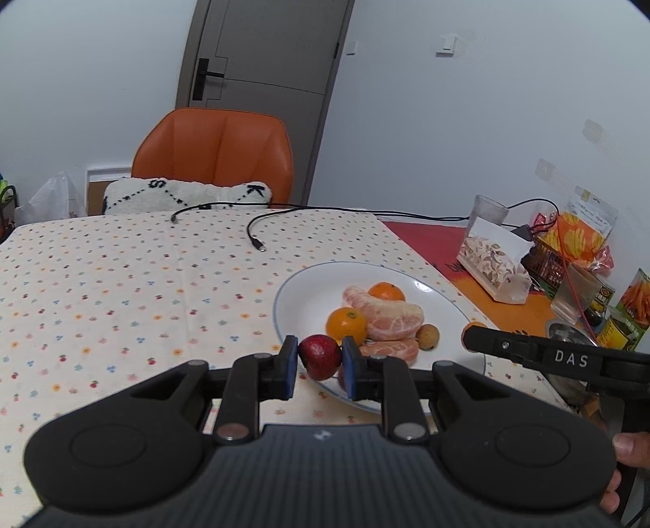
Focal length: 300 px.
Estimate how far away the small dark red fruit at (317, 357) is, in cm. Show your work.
True span ≈ 1.9 cm
Opposite edges: (303, 364), (339, 348)
Apparent span = sqrt((339 - 303)^2 + (364 - 348)^2) = 39 px
Depth = focal length * true span / apparent span = 300 * 1.9 / 39 = 14.6 cm
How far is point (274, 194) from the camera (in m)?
0.792
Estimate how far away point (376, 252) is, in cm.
49.3
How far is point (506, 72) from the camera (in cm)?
69.1
